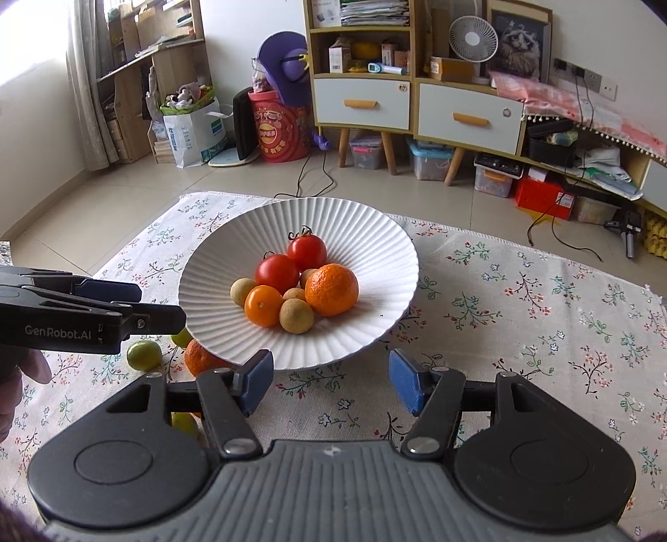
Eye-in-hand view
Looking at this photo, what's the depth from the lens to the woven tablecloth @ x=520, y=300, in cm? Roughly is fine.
Around 26 centimeters.
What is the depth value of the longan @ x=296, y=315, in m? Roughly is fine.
Around 0.22 meters.
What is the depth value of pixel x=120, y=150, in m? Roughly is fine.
Around 1.65 meters.
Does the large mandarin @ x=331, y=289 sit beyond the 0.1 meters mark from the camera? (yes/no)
Yes.
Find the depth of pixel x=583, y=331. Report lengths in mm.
Around 225 millimeters.
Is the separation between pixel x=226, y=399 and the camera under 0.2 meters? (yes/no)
Yes.
